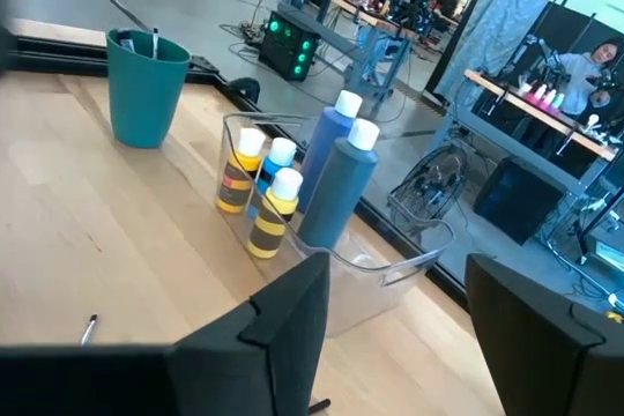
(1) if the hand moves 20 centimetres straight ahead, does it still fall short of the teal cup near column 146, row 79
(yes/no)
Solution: yes
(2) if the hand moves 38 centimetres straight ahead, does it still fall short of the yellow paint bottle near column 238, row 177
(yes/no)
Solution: no
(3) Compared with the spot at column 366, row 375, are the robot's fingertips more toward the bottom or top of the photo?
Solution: top
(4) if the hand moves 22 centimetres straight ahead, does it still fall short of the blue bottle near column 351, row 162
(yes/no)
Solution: yes
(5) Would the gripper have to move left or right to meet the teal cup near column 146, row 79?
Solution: left
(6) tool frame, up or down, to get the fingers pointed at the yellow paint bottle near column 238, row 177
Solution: down
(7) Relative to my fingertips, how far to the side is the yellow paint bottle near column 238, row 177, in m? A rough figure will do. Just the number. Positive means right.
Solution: -0.15
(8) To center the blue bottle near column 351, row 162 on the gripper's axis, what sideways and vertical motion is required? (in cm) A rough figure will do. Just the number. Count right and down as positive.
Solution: (-3, 4)
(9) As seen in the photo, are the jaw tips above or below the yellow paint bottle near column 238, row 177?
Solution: below
